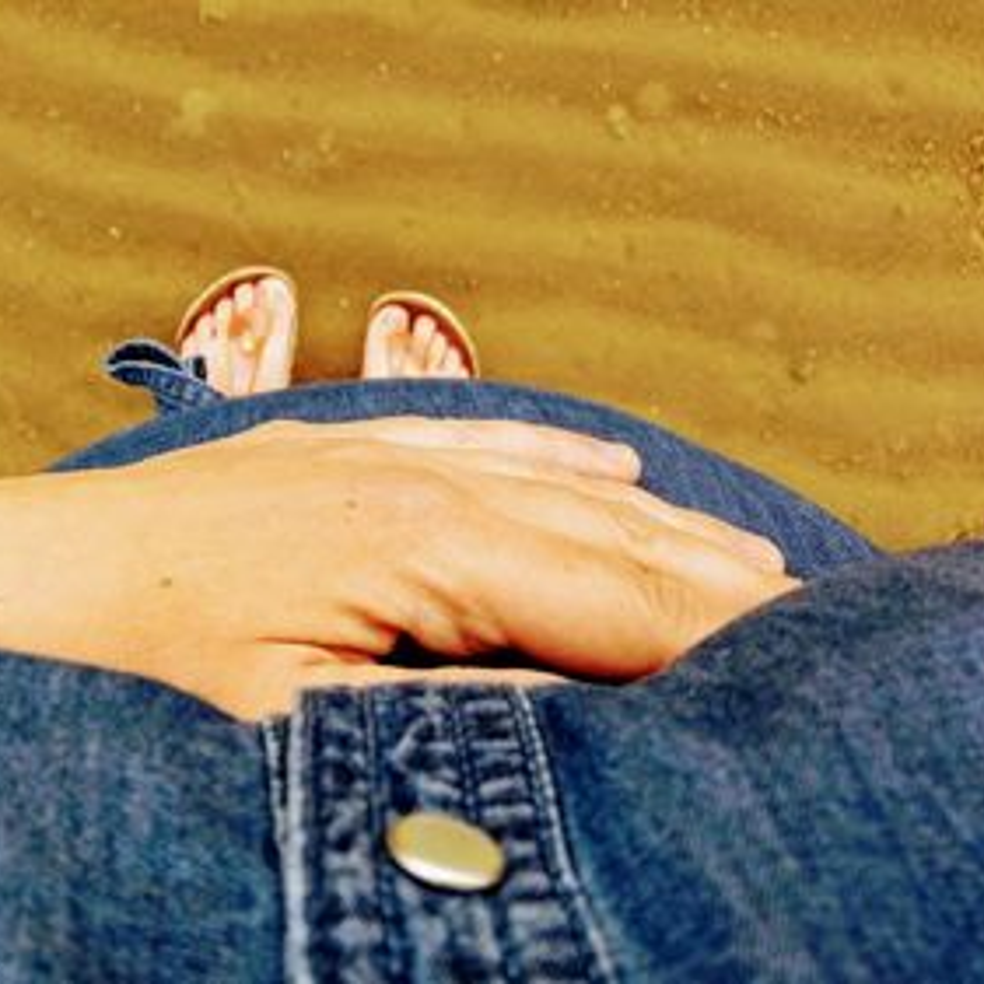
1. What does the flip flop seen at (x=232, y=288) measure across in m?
0.08 meters
